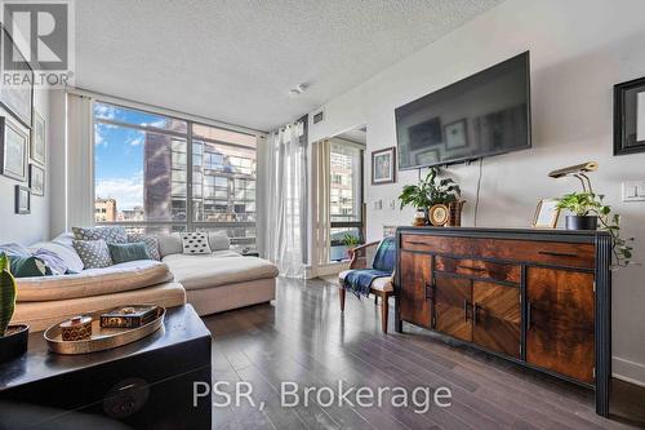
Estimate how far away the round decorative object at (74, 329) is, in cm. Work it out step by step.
Opposite edges: (60, 327), (92, 327)
Actual span ~ 10.7 cm
Apparent span = 92 - 60 = 32 px
Focal length ~ 290 px
Distance from the camera = focal length * actual span / apparent span = 290 * 10.7 / 32 = 97.0 cm
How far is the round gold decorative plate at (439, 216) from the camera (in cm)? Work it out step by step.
Opposite edges: (428, 215), (450, 215)
Actual span ~ 18.7 cm
Apparent span = 450 - 428 = 22 px
Distance from the camera = focal length * actual span / apparent span = 290 * 18.7 / 22 = 246.5 cm
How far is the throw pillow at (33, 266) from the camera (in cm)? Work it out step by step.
Opposite edges: (9, 268), (50, 268)
Actual span ~ 22.4 cm
Apparent span = 50 - 9 = 41 px
Distance from the camera = focal length * actual span / apparent span = 290 * 22.4 / 41 = 158.4 cm
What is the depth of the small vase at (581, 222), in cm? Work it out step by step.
Opposite edges: (565, 222), (597, 222)
Actual span ~ 17.5 cm
Apparent span = 597 - 565 = 32 px
Distance from the camera = focal length * actual span / apparent span = 290 * 17.5 / 32 = 158.6 cm
